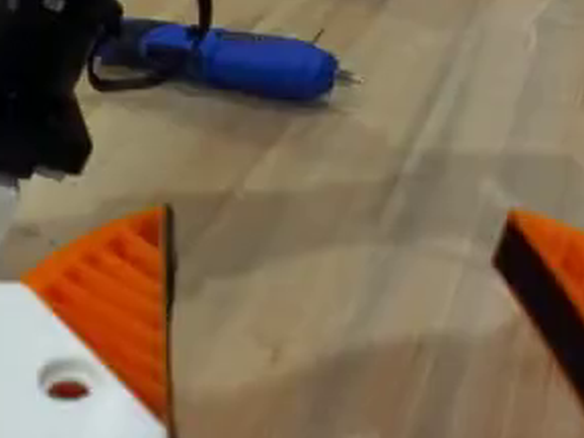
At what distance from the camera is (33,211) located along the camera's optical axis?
17.31 inches

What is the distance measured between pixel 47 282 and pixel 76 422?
45mm

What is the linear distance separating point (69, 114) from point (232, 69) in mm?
295

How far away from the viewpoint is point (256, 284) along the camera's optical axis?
0.42m

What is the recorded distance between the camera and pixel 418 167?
0.54 meters

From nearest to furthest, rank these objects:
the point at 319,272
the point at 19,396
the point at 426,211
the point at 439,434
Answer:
the point at 19,396
the point at 439,434
the point at 319,272
the point at 426,211

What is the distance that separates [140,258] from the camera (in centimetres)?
17.8

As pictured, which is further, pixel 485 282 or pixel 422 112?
pixel 422 112

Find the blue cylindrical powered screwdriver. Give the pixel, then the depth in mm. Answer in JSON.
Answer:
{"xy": [226, 59], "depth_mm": 569}

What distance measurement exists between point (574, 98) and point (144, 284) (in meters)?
0.56

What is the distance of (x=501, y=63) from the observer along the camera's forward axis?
2.258ft

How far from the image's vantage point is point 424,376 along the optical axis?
0.39m

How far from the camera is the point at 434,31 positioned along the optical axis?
73.2cm

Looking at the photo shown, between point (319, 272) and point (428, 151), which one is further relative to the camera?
point (428, 151)

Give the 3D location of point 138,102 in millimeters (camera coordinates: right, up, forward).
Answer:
(-118, 91, 561)

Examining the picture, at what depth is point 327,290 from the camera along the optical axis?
423mm

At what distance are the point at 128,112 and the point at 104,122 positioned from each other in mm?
23

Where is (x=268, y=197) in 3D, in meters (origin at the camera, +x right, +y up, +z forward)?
(-0.016, 0.014, 0.485)
